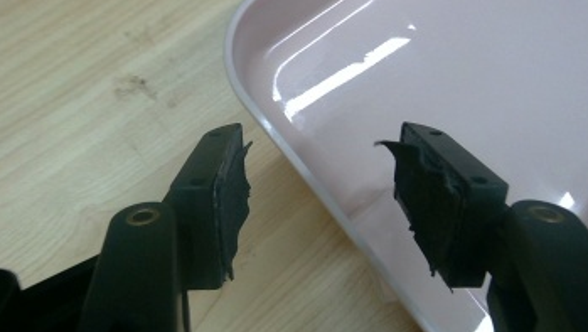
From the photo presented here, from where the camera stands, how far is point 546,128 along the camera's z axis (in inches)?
8.70

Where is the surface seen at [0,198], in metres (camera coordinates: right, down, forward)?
(-0.158, 0.017, 0.196)

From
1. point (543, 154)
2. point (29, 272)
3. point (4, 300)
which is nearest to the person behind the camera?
point (4, 300)

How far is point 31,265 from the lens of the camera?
0.194 metres

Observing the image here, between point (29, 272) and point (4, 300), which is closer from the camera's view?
point (4, 300)

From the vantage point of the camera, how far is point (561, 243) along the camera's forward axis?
6.5 cm

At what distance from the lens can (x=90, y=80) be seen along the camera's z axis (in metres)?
0.209

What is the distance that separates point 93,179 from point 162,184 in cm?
3.7

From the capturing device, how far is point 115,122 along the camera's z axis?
0.208 meters

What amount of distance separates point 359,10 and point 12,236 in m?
0.234

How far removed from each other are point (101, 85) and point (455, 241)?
0.670 feet

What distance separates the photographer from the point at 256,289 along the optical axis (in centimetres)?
20.5

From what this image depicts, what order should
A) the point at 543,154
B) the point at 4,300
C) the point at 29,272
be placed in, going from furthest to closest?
the point at 543,154 → the point at 29,272 → the point at 4,300

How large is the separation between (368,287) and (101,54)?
20.5 centimetres

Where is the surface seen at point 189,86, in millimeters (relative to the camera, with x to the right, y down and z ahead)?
(-61, -47, 215)

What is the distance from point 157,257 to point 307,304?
0.522ft

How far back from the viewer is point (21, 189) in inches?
7.80

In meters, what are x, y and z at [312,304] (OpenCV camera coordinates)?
(0.010, 0.078, 0.208)

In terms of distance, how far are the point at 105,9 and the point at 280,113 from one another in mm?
121

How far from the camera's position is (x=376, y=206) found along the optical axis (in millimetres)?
213

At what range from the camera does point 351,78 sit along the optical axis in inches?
8.50

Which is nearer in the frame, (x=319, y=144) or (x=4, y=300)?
(x=4, y=300)
